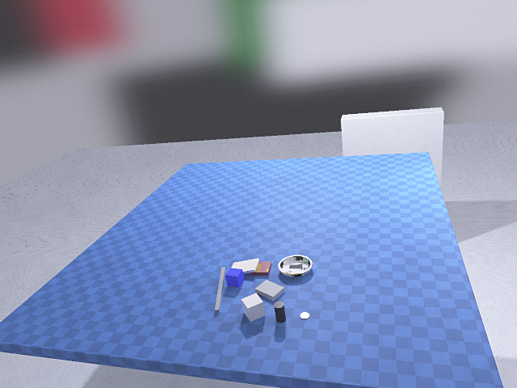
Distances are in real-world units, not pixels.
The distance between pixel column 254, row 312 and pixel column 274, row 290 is 3.6 inches.
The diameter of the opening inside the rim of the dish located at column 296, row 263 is 3.1 inches.
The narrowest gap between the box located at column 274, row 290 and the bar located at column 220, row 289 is 3.2 inches.
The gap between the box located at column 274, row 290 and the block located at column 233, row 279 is 1.9 inches.
